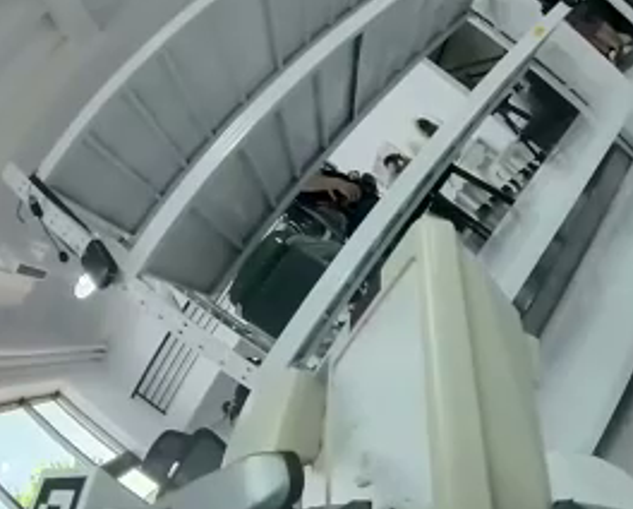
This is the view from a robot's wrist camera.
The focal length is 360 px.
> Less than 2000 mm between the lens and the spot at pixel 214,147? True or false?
true
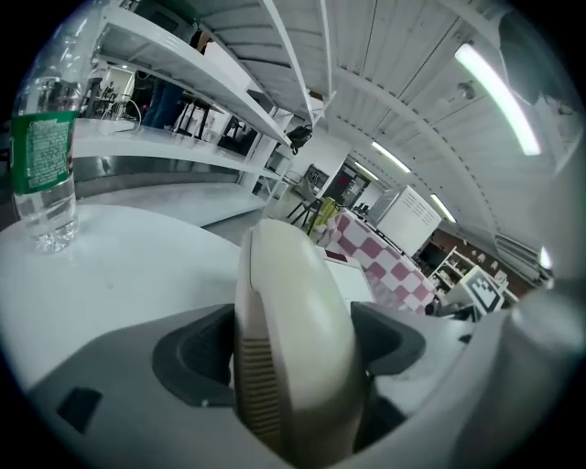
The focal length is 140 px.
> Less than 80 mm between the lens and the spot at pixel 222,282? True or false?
false
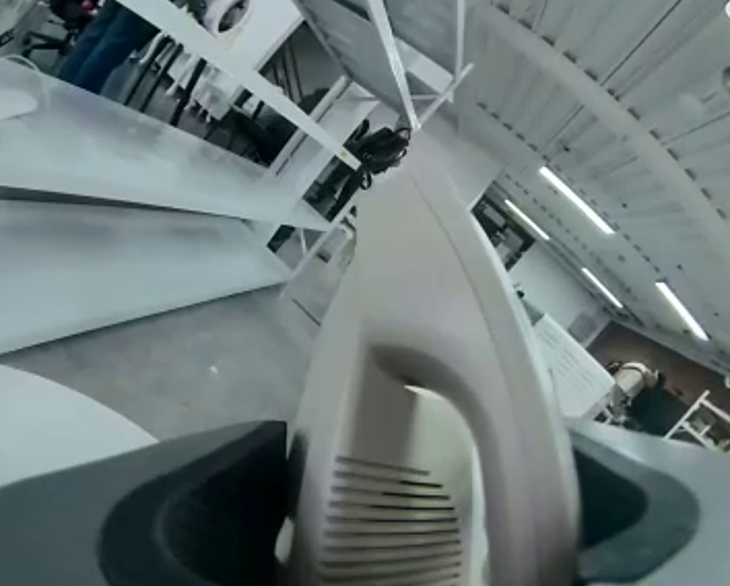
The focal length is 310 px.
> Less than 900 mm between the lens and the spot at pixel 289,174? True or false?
false
